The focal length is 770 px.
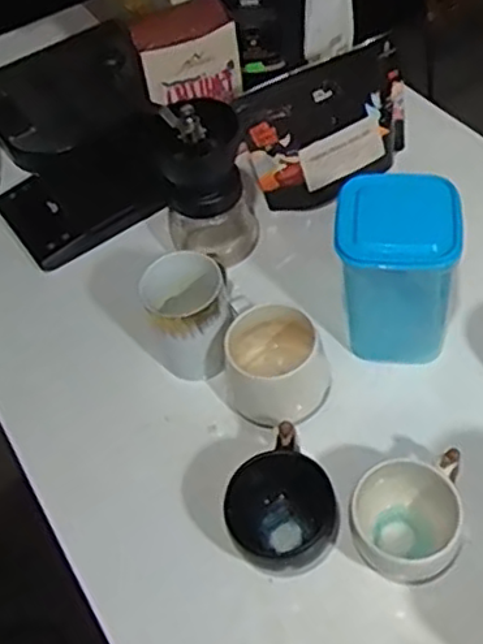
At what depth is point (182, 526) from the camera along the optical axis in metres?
0.641

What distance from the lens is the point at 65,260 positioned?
82.5 cm

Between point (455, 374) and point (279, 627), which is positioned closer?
point (279, 627)

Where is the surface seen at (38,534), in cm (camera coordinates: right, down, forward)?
(-42.3, 43.7, 170.9)

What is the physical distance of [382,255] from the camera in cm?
59.7

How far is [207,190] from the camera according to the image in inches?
27.79

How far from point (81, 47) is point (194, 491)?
0.639m

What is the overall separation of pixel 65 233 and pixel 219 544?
35.5 cm

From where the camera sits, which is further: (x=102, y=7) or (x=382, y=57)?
(x=102, y=7)

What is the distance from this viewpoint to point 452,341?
708 millimetres

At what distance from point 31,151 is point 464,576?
2.169 feet

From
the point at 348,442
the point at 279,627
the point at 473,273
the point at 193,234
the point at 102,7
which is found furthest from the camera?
the point at 102,7

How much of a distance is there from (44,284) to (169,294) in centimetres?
13.8

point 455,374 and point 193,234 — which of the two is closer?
point 455,374

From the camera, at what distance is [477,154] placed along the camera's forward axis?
29.93 inches

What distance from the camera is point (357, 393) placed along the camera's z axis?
27.07 inches

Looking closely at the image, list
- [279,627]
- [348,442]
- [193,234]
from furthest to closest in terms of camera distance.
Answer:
[193,234] → [348,442] → [279,627]

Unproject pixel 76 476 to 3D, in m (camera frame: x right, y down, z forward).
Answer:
(-0.134, 0.124, 0.658)

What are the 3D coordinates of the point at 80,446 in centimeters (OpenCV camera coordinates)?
(-13.4, 10.2, 67.2)

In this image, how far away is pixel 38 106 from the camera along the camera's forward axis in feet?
3.315

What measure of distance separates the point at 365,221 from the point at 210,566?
29.2 centimetres

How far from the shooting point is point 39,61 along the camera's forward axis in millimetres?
1009
